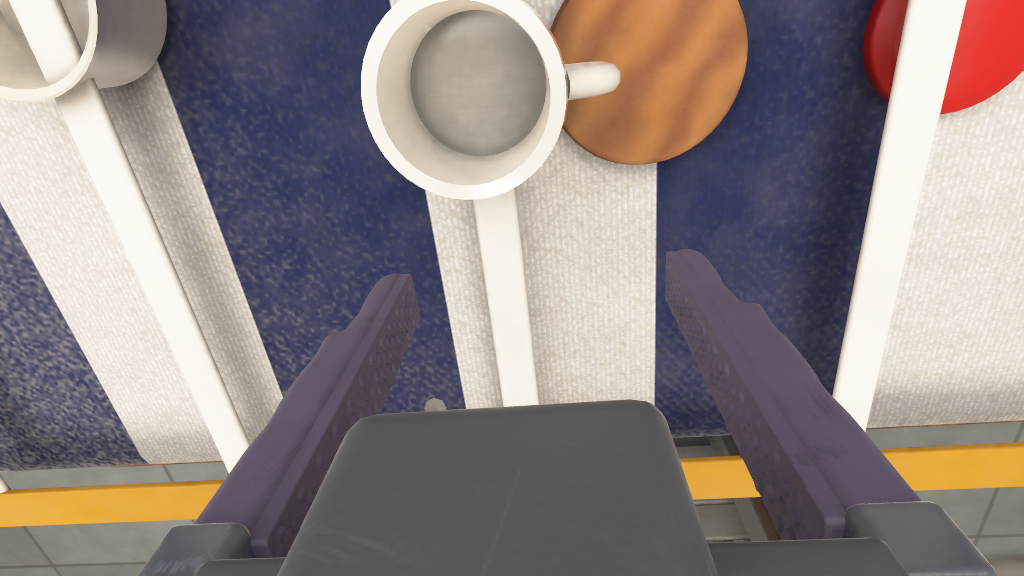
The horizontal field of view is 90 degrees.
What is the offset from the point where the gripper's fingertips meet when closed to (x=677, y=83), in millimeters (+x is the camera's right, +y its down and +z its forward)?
(81, -110, 111)

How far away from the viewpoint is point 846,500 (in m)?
0.07

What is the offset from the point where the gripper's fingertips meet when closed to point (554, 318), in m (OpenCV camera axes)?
(0.021, 0.022, 0.196)

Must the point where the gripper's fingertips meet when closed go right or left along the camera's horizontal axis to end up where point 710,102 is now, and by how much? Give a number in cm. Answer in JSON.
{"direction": "right", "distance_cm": 10.0}

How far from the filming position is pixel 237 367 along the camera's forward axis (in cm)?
39.6

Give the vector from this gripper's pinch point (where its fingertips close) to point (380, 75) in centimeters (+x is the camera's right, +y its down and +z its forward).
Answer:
(-6.0, -8.3, 3.4)

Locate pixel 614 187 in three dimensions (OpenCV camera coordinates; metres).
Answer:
(0.064, -0.063, 0.321)

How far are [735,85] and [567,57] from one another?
92 mm

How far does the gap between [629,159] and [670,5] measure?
7.9cm

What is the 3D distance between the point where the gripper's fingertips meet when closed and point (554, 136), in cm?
7.0

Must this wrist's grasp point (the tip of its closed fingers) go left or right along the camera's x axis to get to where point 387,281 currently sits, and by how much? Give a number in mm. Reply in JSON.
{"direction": "left", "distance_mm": 48}

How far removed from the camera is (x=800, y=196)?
318 mm

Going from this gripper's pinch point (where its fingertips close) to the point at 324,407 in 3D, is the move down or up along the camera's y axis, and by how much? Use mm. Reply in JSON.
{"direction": "down", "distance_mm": 26}

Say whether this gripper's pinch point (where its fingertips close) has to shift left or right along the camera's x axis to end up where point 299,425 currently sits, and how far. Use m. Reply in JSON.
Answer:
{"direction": "left", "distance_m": 0.050}

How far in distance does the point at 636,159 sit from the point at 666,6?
0.08m

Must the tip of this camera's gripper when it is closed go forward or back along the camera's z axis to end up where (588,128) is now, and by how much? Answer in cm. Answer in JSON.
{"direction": "forward", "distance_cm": 12.4}

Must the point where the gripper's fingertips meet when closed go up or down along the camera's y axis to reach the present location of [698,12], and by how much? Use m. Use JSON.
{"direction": "up", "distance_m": 0.140}

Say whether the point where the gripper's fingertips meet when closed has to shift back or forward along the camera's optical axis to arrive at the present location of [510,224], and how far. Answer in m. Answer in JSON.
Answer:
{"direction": "forward", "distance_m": 0.116}

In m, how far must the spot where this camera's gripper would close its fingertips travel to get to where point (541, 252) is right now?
0.18

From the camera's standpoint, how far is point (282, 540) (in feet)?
0.27
